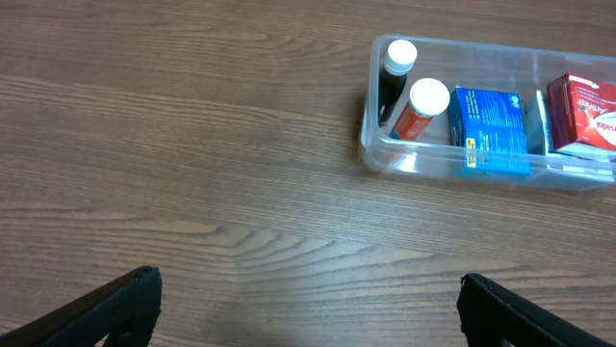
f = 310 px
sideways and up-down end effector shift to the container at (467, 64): 18.4 cm right; 2.8 cm up.
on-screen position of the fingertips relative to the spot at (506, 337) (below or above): Above.
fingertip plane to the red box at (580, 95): 27.6 cm.
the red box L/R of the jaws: Right.
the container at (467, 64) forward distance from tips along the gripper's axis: 31.2 cm.
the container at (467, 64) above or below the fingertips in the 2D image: Above.
